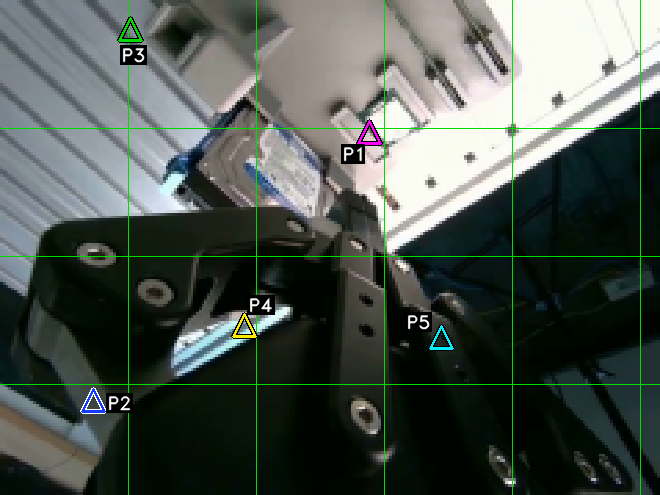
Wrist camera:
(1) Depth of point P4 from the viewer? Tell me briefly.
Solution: Depth: 488 mm.
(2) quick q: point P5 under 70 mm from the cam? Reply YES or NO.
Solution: NO.
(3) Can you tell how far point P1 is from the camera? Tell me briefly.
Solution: Approximately 336 mm.
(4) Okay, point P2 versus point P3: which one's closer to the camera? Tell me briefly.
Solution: Point P2 is closest.
